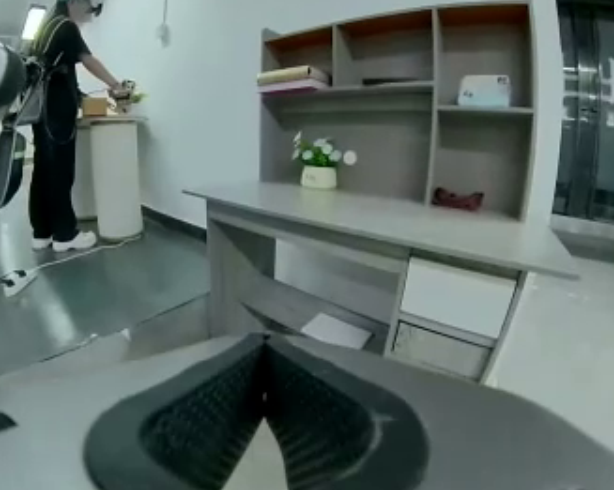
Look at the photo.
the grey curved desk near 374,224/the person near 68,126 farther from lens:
The person
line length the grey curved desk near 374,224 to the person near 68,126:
166 cm
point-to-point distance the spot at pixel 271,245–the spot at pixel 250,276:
16 cm
